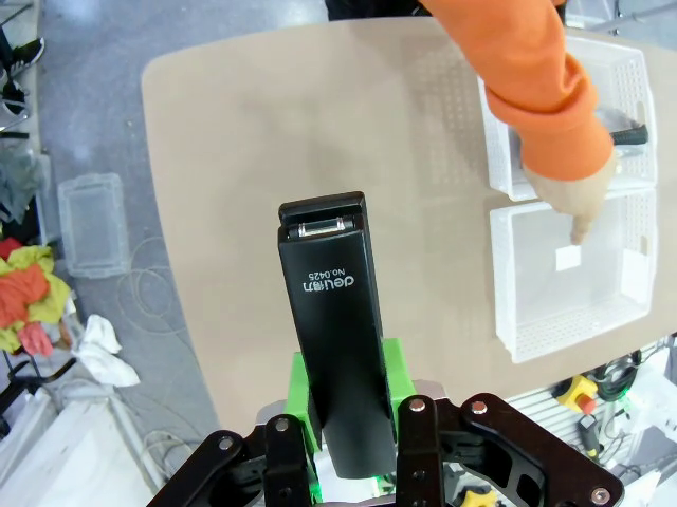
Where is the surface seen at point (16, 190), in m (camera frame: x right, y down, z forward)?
(-1.235, -0.264, 1.080)

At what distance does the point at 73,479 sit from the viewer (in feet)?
3.290

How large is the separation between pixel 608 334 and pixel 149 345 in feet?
5.093

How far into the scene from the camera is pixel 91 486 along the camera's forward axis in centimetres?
108.9

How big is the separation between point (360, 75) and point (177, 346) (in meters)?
1.342

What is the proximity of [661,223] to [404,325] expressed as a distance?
0.534 metres

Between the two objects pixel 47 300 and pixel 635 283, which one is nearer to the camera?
pixel 635 283

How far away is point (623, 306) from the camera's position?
20.37 inches

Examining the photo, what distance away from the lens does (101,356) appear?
1.372 meters

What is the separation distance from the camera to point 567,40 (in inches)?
15.11

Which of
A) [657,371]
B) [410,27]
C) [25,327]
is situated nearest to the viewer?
[410,27]

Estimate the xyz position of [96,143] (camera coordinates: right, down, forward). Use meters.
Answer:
(-0.930, -0.447, 1.224)

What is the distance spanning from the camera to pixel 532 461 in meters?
0.078

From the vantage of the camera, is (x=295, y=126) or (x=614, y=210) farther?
(x=614, y=210)

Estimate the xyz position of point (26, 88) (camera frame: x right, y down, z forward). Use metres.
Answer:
(-1.292, -0.710, 1.088)

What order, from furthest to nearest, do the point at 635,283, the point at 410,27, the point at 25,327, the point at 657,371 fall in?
the point at 25,327, the point at 657,371, the point at 635,283, the point at 410,27

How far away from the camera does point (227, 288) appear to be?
0.494 metres

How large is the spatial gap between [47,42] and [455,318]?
181.6 cm

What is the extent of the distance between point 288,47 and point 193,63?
123 mm

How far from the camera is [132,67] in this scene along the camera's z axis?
1169mm

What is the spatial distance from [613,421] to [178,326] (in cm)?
151.6

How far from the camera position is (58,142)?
1.204 meters

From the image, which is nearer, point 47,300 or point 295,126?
point 295,126
